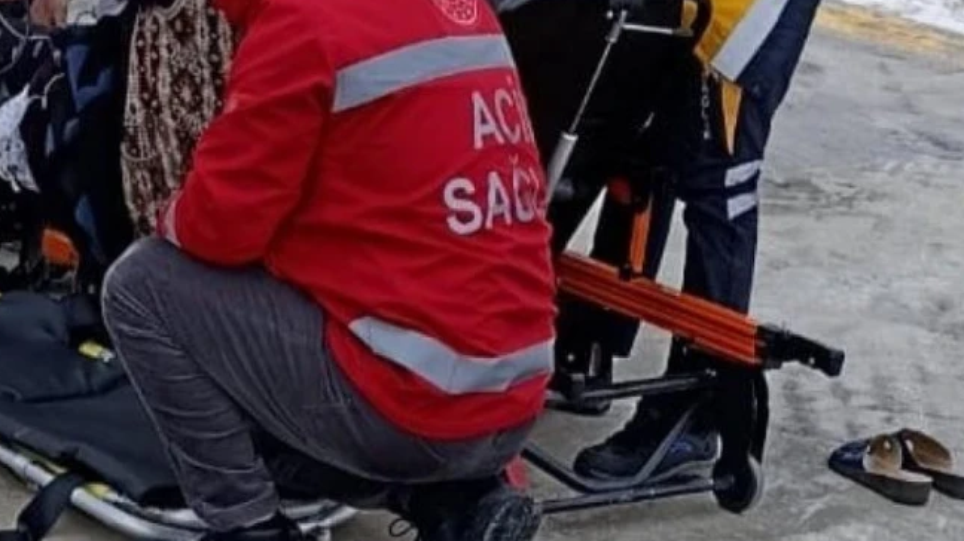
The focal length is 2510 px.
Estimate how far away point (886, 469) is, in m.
4.21
